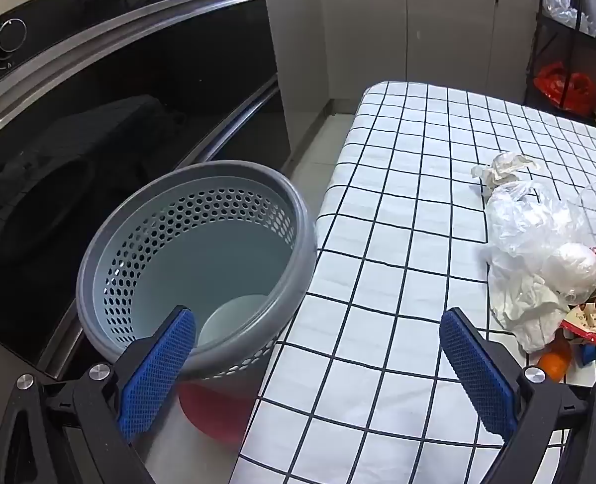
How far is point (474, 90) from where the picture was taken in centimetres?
100.4

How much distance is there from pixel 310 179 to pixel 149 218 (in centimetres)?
75.0

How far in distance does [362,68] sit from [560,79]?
81.9cm

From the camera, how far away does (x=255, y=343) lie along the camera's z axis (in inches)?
8.45

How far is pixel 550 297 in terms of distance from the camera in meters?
0.161

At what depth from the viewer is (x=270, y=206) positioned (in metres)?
0.357

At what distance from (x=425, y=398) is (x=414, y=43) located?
1254 mm

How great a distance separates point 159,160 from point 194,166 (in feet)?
0.521

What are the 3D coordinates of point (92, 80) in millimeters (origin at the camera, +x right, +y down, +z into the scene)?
(-285, -211, 301)

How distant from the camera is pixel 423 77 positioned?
1064 millimetres

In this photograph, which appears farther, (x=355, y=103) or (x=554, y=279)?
(x=355, y=103)

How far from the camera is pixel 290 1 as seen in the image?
0.738 metres

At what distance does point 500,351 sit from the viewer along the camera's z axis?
75 mm

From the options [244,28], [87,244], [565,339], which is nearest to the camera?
[565,339]

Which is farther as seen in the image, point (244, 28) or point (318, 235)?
point (244, 28)

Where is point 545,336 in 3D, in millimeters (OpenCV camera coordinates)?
(176, 73, 159)

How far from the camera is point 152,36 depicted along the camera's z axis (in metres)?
0.366

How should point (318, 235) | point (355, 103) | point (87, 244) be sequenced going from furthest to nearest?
point (355, 103) → point (87, 244) → point (318, 235)

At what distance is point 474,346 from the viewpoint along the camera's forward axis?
0.080 meters

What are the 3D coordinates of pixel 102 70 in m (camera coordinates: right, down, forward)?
(-0.279, -0.230, 0.310)

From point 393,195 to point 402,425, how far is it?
0.233 m

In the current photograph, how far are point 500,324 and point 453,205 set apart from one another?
14.3cm

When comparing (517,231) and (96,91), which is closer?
(517,231)
